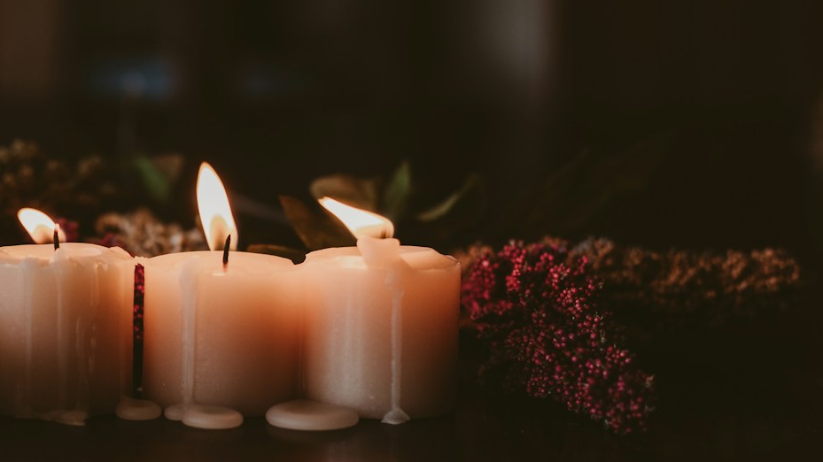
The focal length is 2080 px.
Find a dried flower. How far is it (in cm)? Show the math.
Pixel: (681, 281)
Opposite edges: (458, 257), (795, 291)
Size in the image = √((795 − 458)² + (291 − 257)²) = 339 px
True size ≈ 11.1 cm
Depth = focal length × true size / size in the image = 2080 × 11.1 / 339 = 68.1 cm
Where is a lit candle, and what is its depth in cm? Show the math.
Pixel: (221, 324)
Opposite edges: (207, 165), (221, 425)
Size in the image = √((221 − 207)² + (425 − 165)²) = 260 px
True size ≈ 8.0 cm
Depth = focal length × true size / size in the image = 2080 × 8.0 / 260 = 64.0 cm
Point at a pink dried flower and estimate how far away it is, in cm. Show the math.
Pixel: (555, 334)
Opposite edges: (481, 254), (644, 427)
Size in the image = √((644 − 481)² + (427 − 254)²) = 238 px
True size ≈ 7.3 cm
Depth = focal length × true size / size in the image = 2080 × 7.3 / 238 = 63.8 cm
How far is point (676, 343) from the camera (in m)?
0.70
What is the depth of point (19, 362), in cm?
63.3
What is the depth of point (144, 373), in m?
0.65
